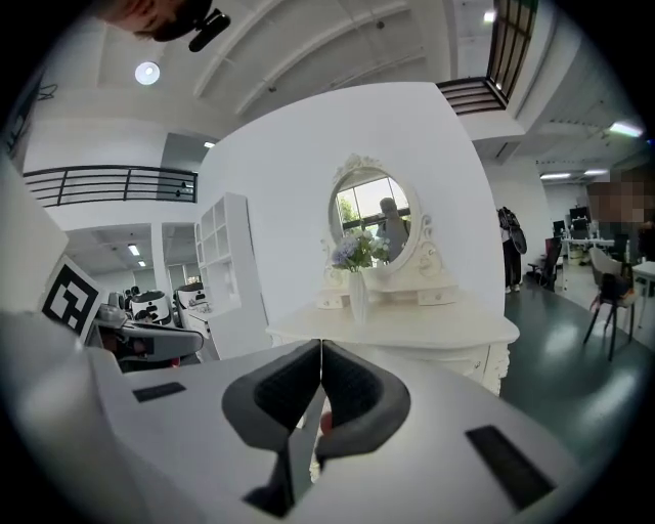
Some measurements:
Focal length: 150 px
<question>Looking at this photo, is the point at (295, 220) farther from the camera than the point at (450, 171)? (yes/no)</question>
<answer>Yes</answer>
<question>how far apart the point at (450, 171) and the point at (268, 262)
Use mm.</question>
<answer>1395mm</answer>
<question>how far between the point at (309, 259) and the point at (295, 220)
Use mm.</question>
<answer>302mm</answer>
<question>When you look at this photo, can you tell me which of the two, the point at (354, 248) or the point at (309, 259), is positioned farther away from the camera that took it?</question>
<answer>The point at (309, 259)</answer>
<question>Estimate how far from the lens the point at (298, 255) is. Use mm.</question>
<answer>1090mm</answer>
<question>At what distance from the camera does the point at (268, 262) appear, in mm?</question>
<answer>1295mm</answer>
